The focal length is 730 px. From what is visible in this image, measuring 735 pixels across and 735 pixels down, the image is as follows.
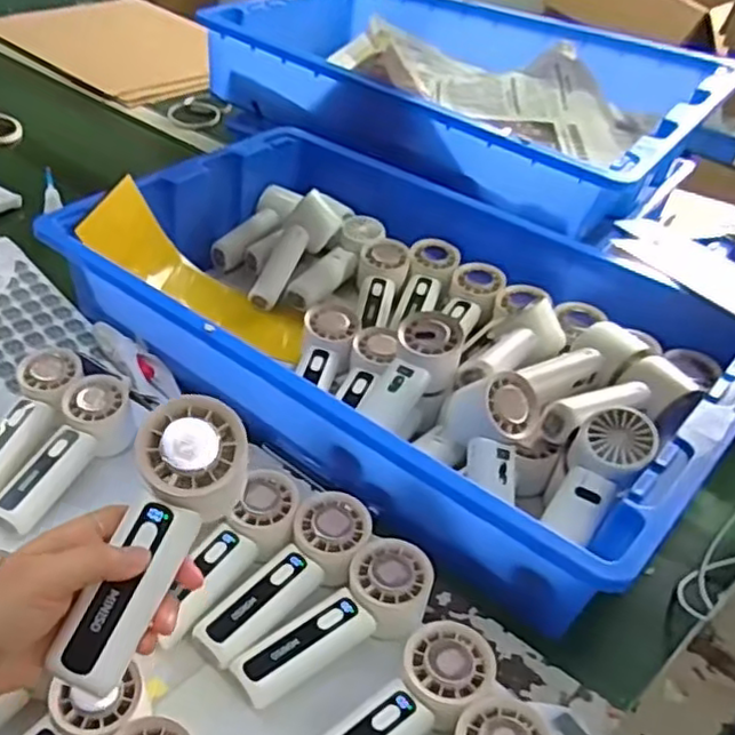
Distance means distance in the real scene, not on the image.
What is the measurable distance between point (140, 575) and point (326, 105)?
0.866m

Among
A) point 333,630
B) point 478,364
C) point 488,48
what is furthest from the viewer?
point 488,48

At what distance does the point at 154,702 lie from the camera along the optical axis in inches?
18.14

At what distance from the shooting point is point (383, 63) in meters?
1.006

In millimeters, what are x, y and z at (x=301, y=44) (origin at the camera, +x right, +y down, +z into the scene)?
(-123, -546, 1336)

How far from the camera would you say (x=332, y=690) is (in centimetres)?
48.6

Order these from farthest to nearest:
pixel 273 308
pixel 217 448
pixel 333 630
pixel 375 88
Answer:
pixel 375 88
pixel 273 308
pixel 333 630
pixel 217 448

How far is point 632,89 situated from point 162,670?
3.679 ft

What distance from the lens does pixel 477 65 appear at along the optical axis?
1.364m

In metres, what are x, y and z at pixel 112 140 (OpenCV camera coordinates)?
(-0.445, -0.391, 1.279)

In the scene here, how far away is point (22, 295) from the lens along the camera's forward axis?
0.814 meters

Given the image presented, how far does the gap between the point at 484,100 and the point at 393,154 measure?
1.144ft

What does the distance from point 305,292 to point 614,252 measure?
1.152ft

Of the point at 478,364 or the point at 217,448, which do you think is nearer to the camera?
the point at 217,448

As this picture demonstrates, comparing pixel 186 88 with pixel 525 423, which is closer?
pixel 525 423

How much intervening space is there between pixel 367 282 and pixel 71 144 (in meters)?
0.669

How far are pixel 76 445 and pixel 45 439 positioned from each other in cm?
3.5

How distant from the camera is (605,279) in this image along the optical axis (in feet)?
2.864

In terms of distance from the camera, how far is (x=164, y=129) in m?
1.356

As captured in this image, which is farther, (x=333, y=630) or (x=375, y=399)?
(x=375, y=399)

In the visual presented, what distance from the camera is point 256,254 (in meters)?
0.910

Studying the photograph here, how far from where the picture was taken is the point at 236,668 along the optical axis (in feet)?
1.551

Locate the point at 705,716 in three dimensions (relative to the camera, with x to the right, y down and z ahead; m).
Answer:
(0.186, 0.195, 0.418)
